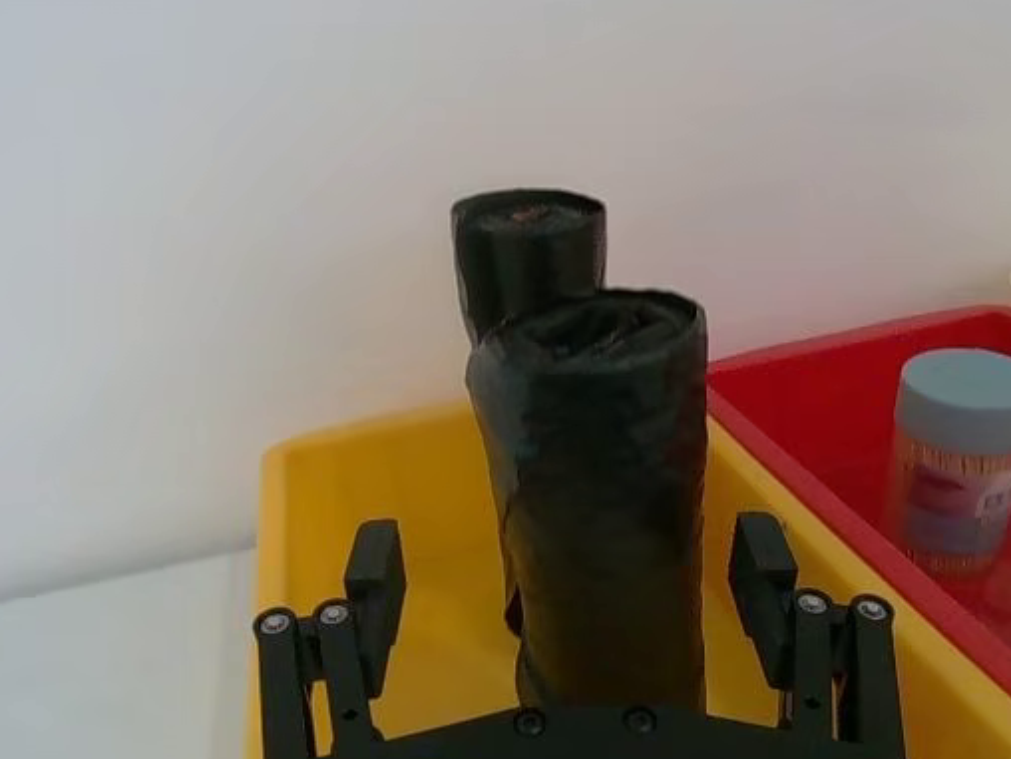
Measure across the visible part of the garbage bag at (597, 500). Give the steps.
Real size ≈ 4.4 cm
Edges: (496, 500), (699, 500)
Size in the image = 699 - 496 = 203 px
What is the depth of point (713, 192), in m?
0.360
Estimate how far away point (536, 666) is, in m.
0.197
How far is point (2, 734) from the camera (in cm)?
30.1
